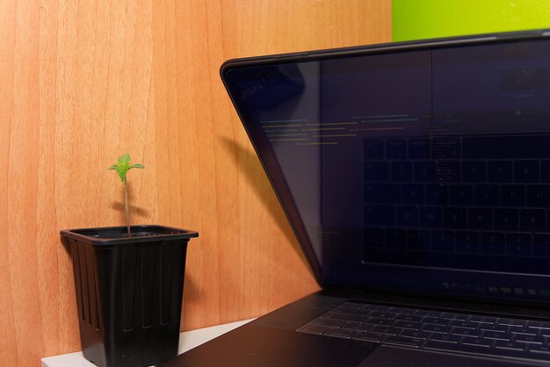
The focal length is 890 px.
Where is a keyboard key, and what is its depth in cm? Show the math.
Position in the image: (404, 341)
Endpoints: (386, 339), (421, 342)
Size in pixels = sqrt((421 - 386)**2 + (342 - 339)**2) = 35 px
Real size ~ 2.1 cm
Depth = focal length * real size / size in pixels = 890 * 2.1 / 35 = 53.4 cm
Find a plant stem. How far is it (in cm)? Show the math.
Position in the image: (126, 206)
Endpoints: (125, 179), (128, 237)
Size in pixels = sqrt((128 - 125)**2 + (237 - 179)**2) = 58 px
Real size ~ 3.6 cm
Depth = focal length * real size / size in pixels = 890 * 3.6 / 58 = 55.2 cm
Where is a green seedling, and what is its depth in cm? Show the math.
Position in the image: (122, 174)
Endpoints: (124, 154), (128, 236)
Size in pixels = sqrt((128 - 124)**2 + (236 - 154)**2) = 82 px
Real size ~ 5.0 cm
Depth = focal length * real size / size in pixels = 890 * 5.0 / 82 = 54.3 cm
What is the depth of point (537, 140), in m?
0.56
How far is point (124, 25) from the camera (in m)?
0.57
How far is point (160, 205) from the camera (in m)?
0.59
